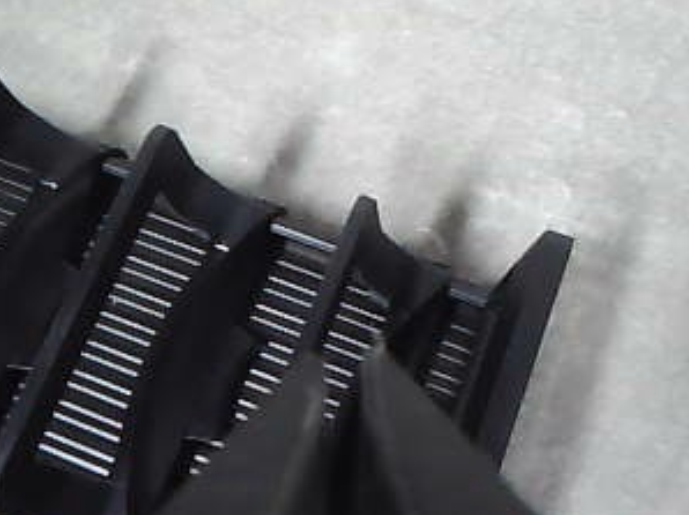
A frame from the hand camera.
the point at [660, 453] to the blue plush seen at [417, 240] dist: not found
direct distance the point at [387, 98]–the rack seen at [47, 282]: 5.1 inches
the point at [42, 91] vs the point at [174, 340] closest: the point at [174, 340]
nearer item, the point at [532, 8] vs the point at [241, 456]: the point at [241, 456]
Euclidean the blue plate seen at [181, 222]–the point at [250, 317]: not visible
